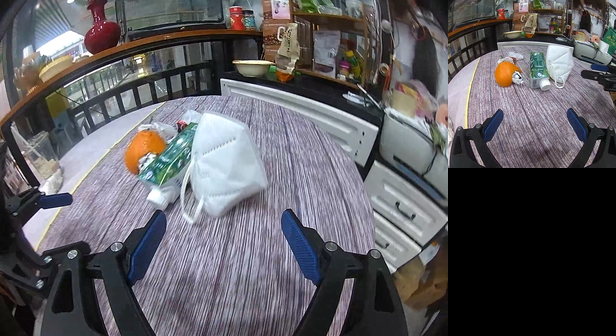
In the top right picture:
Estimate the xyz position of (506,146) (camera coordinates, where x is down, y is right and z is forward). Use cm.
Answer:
(11.8, -5.1, 11.2)

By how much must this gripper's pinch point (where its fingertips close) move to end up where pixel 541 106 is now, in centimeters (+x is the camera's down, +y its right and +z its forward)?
(1.3, 1.8, 5.3)

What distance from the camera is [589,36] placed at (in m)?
0.56

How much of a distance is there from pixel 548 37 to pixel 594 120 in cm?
80.4

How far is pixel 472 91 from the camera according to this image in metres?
0.22

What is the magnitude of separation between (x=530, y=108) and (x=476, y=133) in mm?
137

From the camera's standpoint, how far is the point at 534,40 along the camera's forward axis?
2.128 ft

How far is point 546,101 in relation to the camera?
0.627 ft

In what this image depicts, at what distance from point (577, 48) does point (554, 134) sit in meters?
0.68

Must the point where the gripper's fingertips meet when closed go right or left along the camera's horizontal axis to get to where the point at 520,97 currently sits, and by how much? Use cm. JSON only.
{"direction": "left", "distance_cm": 3.5}

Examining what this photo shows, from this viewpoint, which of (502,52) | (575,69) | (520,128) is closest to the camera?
(520,128)

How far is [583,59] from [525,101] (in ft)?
2.29

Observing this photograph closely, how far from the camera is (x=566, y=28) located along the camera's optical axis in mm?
712

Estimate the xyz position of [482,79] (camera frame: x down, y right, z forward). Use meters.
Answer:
(-0.019, -0.193, 0.265)

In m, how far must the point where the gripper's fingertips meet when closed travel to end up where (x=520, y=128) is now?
0.06

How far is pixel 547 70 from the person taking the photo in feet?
0.68

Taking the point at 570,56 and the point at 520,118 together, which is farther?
the point at 570,56

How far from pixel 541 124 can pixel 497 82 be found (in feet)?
0.56

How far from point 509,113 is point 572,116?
135 millimetres

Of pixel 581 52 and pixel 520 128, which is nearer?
pixel 520 128

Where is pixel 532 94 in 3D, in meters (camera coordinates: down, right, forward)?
(0.028, 0.000, 0.210)

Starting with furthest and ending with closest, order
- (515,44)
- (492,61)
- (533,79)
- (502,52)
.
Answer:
(515,44) → (502,52) → (492,61) → (533,79)

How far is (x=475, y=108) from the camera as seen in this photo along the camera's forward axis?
0.17m

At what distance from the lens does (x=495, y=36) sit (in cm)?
107.8

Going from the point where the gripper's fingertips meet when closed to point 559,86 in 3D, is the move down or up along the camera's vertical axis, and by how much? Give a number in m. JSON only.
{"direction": "up", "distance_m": 0.034}

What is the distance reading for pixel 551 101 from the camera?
7.51 inches
